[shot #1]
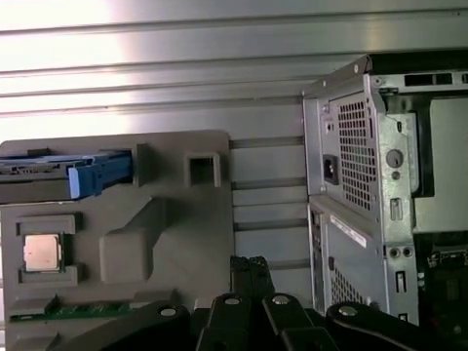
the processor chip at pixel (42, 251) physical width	1.3in
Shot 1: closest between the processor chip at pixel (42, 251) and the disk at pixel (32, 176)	The disk
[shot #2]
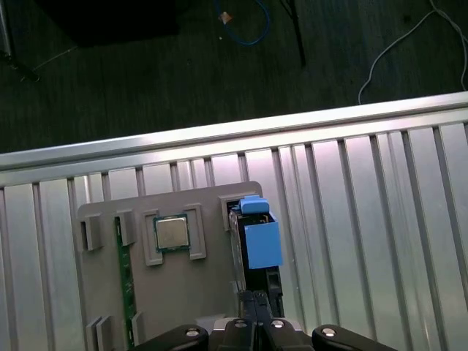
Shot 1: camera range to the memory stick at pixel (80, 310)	13.4in
